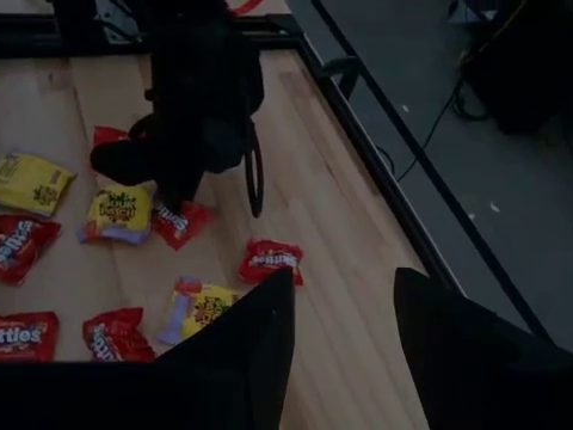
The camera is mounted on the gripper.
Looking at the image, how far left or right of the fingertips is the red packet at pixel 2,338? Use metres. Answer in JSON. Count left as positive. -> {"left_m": 0.304}
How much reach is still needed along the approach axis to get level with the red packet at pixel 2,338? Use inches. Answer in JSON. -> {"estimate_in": 8.0}
